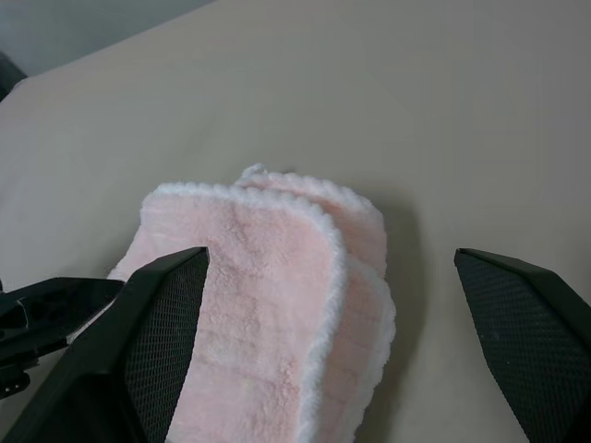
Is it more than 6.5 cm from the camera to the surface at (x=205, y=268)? yes
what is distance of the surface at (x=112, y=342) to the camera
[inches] 2.3 in from the camera.
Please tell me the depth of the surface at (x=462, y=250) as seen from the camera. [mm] The surface at (x=462, y=250) sits about 102 mm away.
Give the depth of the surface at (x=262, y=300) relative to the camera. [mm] It's roughly 180 mm from the lens.
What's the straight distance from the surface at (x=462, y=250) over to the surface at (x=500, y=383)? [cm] Straight line: 3.5 cm.
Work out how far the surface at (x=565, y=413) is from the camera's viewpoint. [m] Depth: 0.061 m.
